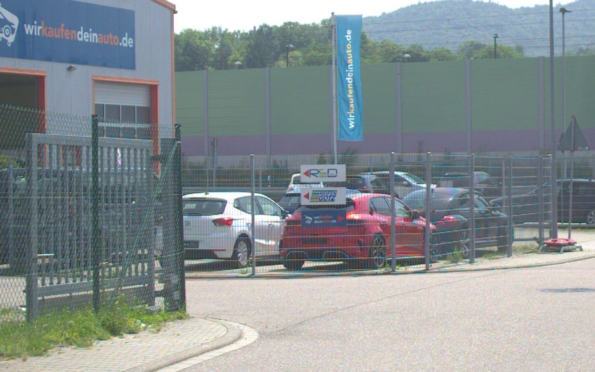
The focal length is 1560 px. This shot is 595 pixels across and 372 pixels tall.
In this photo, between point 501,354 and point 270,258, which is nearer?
point 501,354

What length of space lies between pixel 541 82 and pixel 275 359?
64.6 metres

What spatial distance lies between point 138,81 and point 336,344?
40914 millimetres

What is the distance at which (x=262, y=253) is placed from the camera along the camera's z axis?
29.7m

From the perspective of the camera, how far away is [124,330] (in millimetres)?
14573

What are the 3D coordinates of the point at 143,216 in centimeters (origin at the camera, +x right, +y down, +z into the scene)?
(-168, 33, 1706)

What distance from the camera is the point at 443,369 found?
12499 mm

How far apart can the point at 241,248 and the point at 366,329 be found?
13.3 m

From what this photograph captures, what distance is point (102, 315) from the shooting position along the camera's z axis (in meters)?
14.5

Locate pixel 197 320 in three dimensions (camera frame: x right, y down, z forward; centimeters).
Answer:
(-107, 142, 1663)

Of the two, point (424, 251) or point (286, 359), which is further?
point (424, 251)

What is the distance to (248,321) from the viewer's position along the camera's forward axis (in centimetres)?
1706

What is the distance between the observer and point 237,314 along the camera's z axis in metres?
18.0

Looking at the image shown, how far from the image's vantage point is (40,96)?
59903 millimetres

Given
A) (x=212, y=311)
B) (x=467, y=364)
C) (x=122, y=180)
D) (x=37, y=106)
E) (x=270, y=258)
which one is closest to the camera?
(x=467, y=364)

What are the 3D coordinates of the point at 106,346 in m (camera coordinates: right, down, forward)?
(-1.65, 1.38, 13.53)

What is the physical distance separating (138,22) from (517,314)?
38.0 metres

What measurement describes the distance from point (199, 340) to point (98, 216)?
2.55 metres

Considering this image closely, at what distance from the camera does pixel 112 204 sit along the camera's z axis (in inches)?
616

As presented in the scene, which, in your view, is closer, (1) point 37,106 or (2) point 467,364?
(2) point 467,364

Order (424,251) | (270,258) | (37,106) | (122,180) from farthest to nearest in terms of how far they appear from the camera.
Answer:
(37,106), (424,251), (270,258), (122,180)

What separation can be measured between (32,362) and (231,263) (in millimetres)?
17785

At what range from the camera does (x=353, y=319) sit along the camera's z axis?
16874 mm
